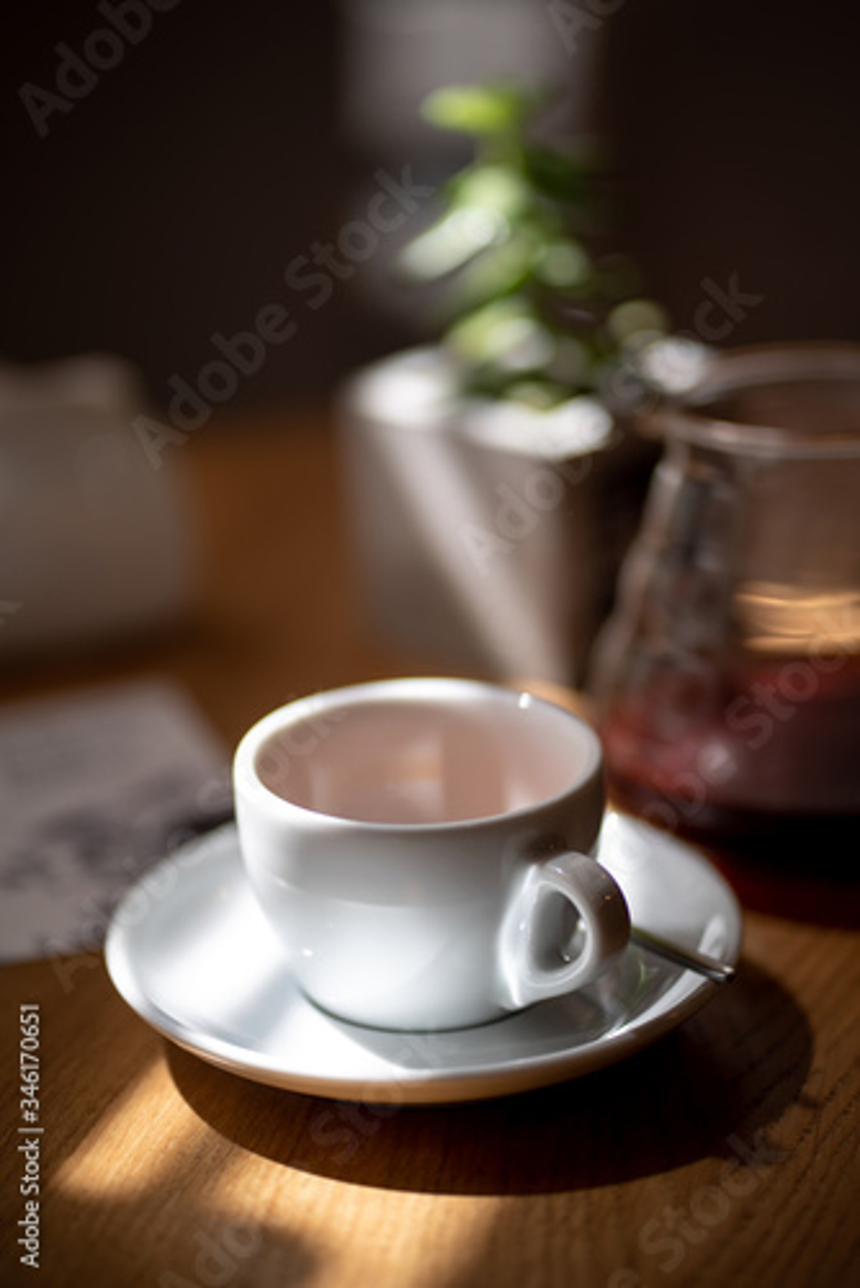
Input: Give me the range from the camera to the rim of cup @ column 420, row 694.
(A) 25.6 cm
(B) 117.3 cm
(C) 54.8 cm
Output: C
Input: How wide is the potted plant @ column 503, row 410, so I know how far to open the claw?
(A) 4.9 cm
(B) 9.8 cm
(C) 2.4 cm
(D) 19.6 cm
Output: B
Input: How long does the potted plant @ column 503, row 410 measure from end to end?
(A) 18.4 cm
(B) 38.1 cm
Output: A
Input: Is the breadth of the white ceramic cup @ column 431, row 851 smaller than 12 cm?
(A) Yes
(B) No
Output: A
